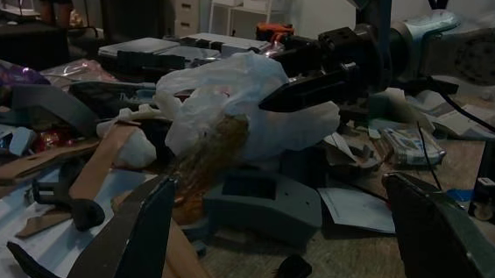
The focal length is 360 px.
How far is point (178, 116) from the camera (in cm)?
31.7
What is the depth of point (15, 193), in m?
0.297
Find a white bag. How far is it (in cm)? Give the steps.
Pixel: (229, 87)
Edge pixels: (234, 56), (260, 159)
Size in pixels = √((260 - 234)² + (159 - 56)²) = 106 px
Real size ≈ 9.9 cm
Depth = focal length × real size / size in pixels = 360 × 9.9 / 106 = 33.6 cm
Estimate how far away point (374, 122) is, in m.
0.539
